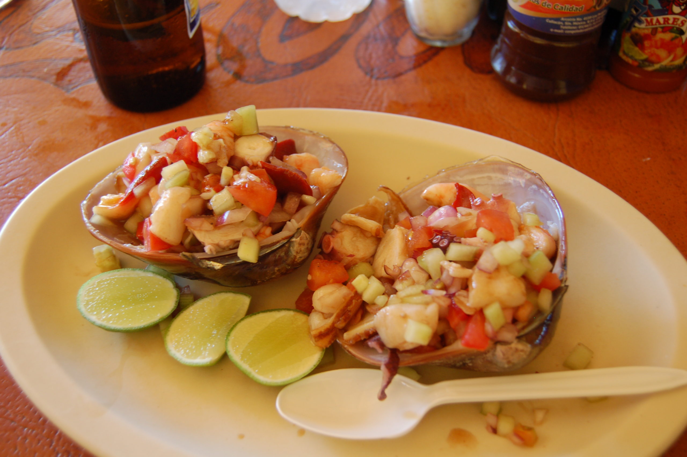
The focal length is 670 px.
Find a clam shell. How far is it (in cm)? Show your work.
Position in the image: (227, 260)
Edge pixels: (99, 240), (345, 176)
Size in the image = √((345 − 99)² + (240 − 176)²) = 254 px
Physical size ≈ 10.3 cm
Depth = focal length × physical size / size in the image = 670 × 10.3 / 254 = 27.2 cm
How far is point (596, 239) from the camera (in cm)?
28.0
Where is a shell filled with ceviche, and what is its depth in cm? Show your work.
Position in the image: (444, 271)
Edge pixels: (300, 308), (564, 236)
Size in the image = √((564 − 300)² + (308 − 236)²) = 274 px
Physical size ≈ 10.2 cm
Depth = focal length × physical size / size in the image = 670 × 10.2 / 274 = 24.9 cm
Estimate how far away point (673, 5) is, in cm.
35.5
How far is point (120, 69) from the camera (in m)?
0.36
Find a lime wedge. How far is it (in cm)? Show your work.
Position in the image: (127, 299)
Edge pixels: (76, 302), (178, 296)
Size in the image = √((178 − 76)² + (302 − 296)²) = 102 px
Physical size ≈ 4.1 cm
Depth = focal length × physical size / size in the image = 670 × 4.1 / 102 = 26.9 cm
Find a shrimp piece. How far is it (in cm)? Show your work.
Position in the image: (399, 321)
Edge pixels: (377, 333), (438, 309)
Size in the image = √((438 − 377)² + (333 − 309)²) = 66 px
Physical size ≈ 2.3 cm
Depth = focal length × physical size / size in the image = 670 × 2.3 / 66 = 23.3 cm
